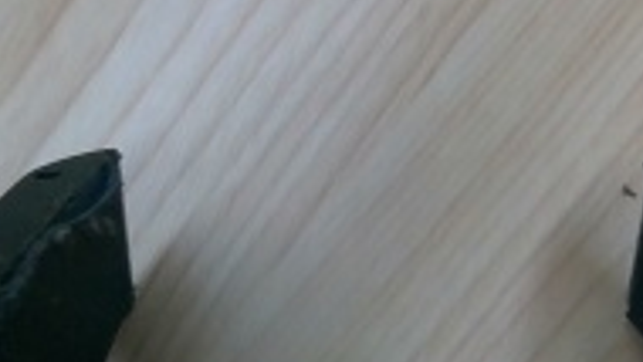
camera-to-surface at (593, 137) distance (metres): 0.11
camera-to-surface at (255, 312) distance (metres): 0.10
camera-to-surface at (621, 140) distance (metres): 0.11
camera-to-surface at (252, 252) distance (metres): 0.11
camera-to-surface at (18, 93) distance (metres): 0.12
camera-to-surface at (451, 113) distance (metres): 0.12
